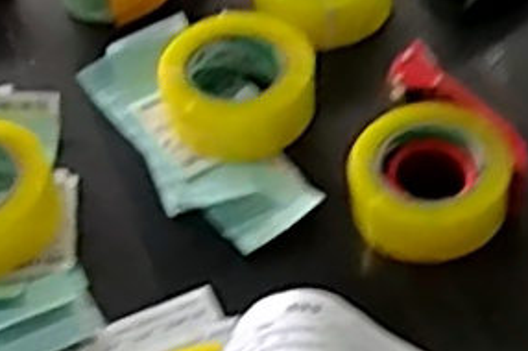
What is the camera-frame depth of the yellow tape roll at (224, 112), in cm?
89.5
